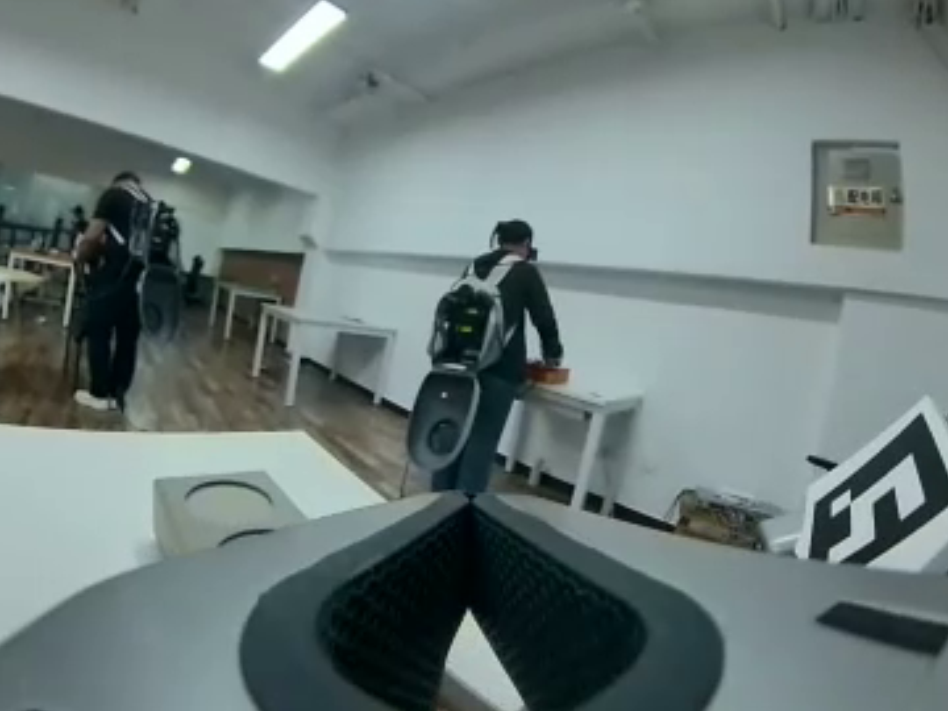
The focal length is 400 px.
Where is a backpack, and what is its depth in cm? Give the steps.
Pixel: (467, 341)
Endpoints: (468, 373), (475, 276)
Apparent span = sqrt((475 - 468)^2 + (373 - 276)^2) = 97 px
Physical span: about 40.9 cm
Depth = focal length * physical span / apparent span = 400 * 40.9 / 97 = 168.7 cm
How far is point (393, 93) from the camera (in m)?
3.609
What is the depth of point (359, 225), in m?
4.073
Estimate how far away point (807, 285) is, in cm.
155.7
